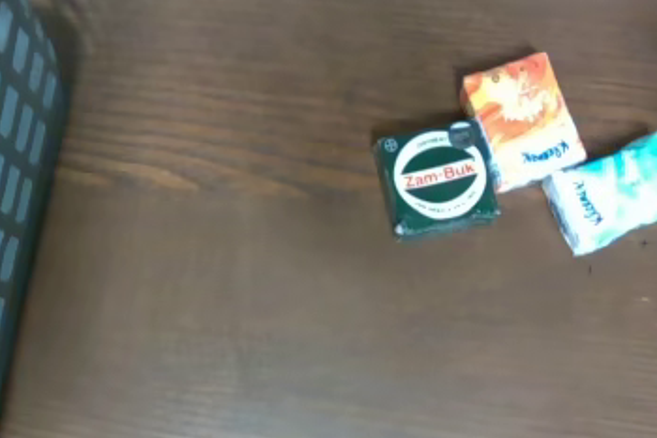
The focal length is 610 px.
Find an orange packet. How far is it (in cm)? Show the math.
Pixel: (511, 94)
Opposite edges: (500, 67), (543, 177)
Apparent size = √((543 − 500)² + (177 − 67)²) = 118 px
Physical size ≈ 7.4 cm
Distance = focal length × physical size ÷ apparent size = 610 × 7.4 ÷ 118 = 38.3 cm
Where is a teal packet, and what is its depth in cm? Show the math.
Pixel: (629, 188)
Opposite edges: (607, 158), (635, 228)
Apparent size = √((635 − 607)² + (228 − 158)²) = 75 px
Physical size ≈ 4.4 cm
Distance = focal length × physical size ÷ apparent size = 610 × 4.4 ÷ 75 = 35.8 cm
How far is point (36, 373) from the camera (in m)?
0.398
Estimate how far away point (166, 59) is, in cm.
41.9
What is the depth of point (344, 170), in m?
0.401
